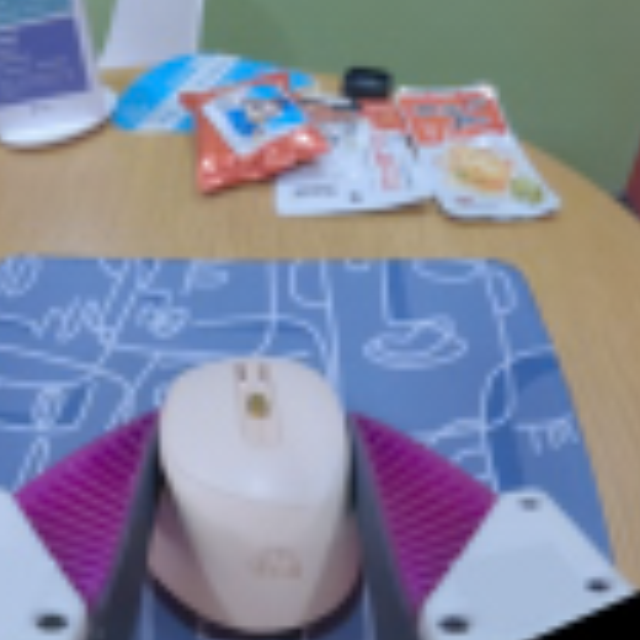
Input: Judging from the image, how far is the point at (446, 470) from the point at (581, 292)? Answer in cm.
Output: 20.3 centimetres
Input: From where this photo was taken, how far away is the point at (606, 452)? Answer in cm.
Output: 22.0 centimetres
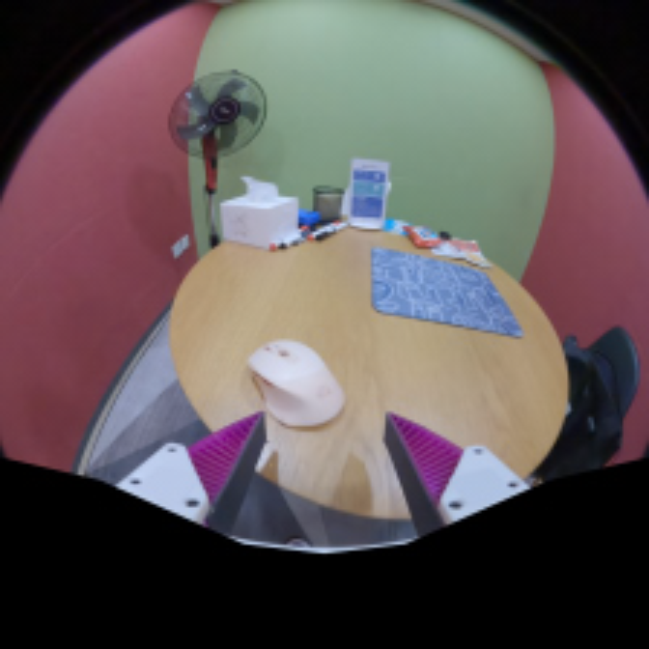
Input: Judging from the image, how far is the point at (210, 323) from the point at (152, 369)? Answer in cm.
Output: 110.0 centimetres
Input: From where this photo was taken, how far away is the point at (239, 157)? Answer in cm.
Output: 119.7 centimetres
